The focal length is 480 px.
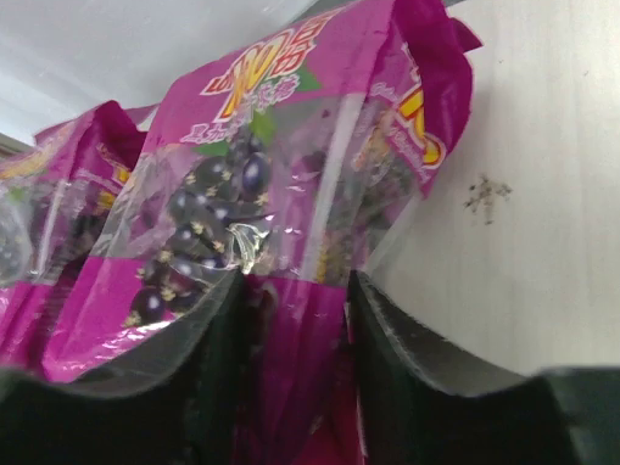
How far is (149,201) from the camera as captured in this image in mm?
176

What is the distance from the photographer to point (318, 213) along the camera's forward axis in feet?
0.418

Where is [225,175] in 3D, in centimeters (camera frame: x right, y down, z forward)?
(-2.7, -1.8, 15.4)

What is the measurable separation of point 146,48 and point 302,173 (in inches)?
13.17

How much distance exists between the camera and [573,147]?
152 mm

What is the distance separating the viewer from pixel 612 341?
0.421 ft

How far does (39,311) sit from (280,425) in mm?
132

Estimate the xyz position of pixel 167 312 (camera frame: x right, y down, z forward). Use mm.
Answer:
(-44, 25, 149)

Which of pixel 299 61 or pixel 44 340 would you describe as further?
pixel 44 340

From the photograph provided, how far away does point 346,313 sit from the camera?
133mm

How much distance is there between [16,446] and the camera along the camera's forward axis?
0.117ft

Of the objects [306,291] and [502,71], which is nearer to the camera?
[306,291]

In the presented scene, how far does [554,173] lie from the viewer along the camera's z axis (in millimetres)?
153

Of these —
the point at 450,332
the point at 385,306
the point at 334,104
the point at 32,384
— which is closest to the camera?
the point at 32,384

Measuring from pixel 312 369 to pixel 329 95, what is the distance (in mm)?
77

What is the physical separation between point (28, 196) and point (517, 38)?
8.82 inches

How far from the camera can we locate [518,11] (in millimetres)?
182
